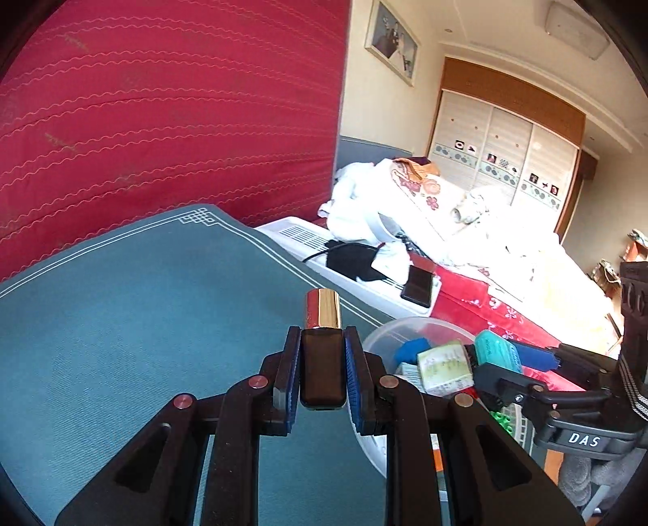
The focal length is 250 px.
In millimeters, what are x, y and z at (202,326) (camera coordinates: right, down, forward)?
(-134, 63, 259)

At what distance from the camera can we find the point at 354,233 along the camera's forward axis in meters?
0.684

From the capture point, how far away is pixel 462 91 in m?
2.600

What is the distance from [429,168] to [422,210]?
0.825 m

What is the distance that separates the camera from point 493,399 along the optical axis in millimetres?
115

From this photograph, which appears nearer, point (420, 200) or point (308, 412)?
point (308, 412)

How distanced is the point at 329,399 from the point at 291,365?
0.071ft

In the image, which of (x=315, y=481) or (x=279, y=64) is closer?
(x=315, y=481)

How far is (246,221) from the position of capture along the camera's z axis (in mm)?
782

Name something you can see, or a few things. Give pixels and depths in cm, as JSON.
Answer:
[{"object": "small bottle", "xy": [322, 364], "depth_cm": 10.0}]

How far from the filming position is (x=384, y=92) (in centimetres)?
171.6

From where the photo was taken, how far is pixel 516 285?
941 millimetres

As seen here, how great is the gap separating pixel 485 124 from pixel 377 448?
13.796 ft

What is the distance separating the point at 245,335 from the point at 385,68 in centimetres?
231.6

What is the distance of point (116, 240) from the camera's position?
343mm

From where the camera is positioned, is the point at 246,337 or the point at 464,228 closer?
the point at 246,337

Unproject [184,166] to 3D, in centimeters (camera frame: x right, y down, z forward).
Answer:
(-33.6, -26.1, 51.6)

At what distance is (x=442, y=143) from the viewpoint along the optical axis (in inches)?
126.14
